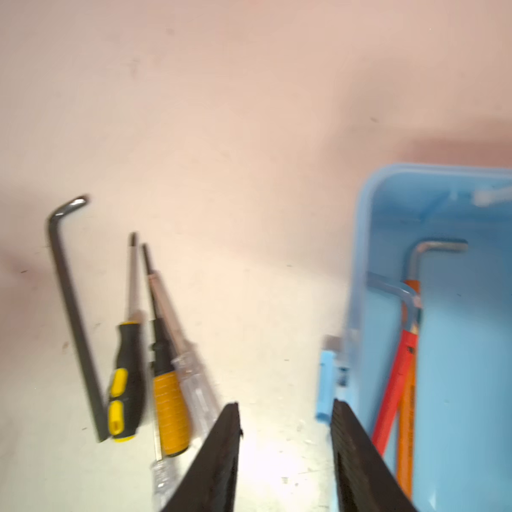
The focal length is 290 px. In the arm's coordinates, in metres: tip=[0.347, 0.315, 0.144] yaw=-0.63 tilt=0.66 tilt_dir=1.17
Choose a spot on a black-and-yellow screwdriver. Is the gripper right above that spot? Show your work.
Black-and-yellow screwdriver: pixel (128, 391)
Where the gripper would land: (307, 353)
Error right in the picture ~ -0.137 m
Error up in the picture ~ -0.027 m
Picture right, in the arm's axes = (cos(yaw), sin(yaw)) = (cos(-0.63), sin(-0.63)) = (0.808, -0.589)
Picture up, in the arm's axes = (-sin(yaw), cos(yaw)) = (0.589, 0.808)
Move = error right * picture right + error up * picture up = -0.137 * (0.808, -0.589) + (-0.027) * (0.589, 0.808) = (-0.127, 0.059) m
Goal = tip + move = (0.347, 0.315) + (-0.127, 0.059) = (0.220, 0.374) m
Distance to move = sqrt((-0.127)**2 + 0.059**2) = 0.140 m
Lined up (within 0.02 m)? 0.140 >= 0.02, so no
